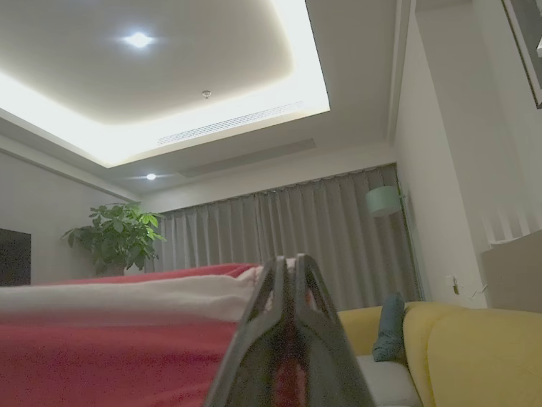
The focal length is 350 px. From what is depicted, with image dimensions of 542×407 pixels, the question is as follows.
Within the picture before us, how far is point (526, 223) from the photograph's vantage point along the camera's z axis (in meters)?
1.439

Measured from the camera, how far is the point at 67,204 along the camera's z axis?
326.8 centimetres

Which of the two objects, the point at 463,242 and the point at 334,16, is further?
the point at 334,16

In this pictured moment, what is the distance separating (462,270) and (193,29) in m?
2.084

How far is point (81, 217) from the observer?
337.4 cm

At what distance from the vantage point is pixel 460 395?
28.92 inches

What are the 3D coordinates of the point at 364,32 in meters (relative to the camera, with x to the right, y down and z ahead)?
(0.582, -1.055, 2.260)

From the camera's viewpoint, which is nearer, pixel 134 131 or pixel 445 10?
pixel 445 10

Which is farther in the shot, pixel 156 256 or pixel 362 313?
pixel 156 256

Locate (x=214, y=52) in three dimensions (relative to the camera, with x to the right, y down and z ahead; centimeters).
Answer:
(-37.3, -99.8, 246.9)

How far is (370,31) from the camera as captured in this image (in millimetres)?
2251

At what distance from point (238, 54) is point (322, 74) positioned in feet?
1.994

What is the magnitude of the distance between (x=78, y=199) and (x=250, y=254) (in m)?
1.741

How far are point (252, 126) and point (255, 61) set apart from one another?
0.681 metres

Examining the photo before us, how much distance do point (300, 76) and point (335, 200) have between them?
1408 mm

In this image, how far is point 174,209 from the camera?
4123mm

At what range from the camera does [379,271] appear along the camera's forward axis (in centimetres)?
341.6

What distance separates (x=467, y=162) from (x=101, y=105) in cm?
266.1

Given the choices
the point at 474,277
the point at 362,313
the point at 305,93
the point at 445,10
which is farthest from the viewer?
the point at 305,93

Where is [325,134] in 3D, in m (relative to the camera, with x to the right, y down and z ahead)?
(0.523, -0.659, 3.440)

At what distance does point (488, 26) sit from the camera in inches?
63.87

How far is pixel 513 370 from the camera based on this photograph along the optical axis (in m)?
0.476

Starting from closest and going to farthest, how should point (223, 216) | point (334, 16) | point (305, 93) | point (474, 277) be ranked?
point (474, 277), point (334, 16), point (305, 93), point (223, 216)
